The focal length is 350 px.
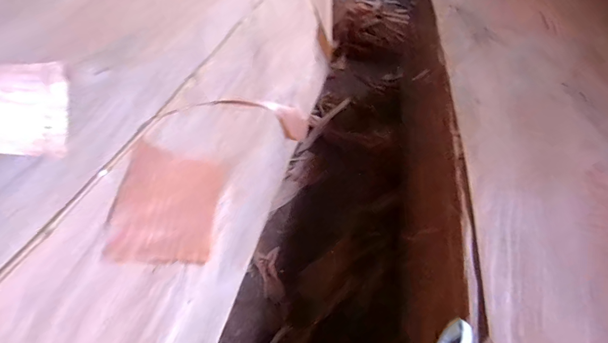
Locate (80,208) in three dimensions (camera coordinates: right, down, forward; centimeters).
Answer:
(-47.0, 7.8, 72.8)

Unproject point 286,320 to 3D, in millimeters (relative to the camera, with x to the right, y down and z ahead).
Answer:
(-69, 597, 1387)

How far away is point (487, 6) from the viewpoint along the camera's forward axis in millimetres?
1701

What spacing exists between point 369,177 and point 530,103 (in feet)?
2.451

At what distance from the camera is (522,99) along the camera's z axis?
1.166 metres

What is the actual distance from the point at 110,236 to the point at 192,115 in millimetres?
368

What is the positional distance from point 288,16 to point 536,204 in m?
1.092

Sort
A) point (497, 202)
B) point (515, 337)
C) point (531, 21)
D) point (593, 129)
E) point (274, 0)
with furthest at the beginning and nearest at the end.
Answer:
point (531, 21)
point (274, 0)
point (593, 129)
point (497, 202)
point (515, 337)

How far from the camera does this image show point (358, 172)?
1.762 metres

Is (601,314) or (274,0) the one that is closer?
(601,314)

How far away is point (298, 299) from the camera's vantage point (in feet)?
4.704

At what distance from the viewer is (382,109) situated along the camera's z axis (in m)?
2.428

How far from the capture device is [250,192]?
0.867 metres

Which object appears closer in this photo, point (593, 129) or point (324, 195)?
point (593, 129)

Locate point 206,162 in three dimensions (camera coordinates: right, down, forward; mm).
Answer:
(-232, -21, 824)

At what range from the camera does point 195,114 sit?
3.022ft

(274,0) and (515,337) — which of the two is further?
(274,0)

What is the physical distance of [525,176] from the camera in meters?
0.858

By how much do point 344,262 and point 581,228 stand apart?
87.5 cm

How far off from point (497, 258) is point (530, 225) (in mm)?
126

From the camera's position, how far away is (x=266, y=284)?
1438 millimetres

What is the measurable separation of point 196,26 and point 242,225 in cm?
101.1

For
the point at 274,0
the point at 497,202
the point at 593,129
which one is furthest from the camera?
the point at 274,0
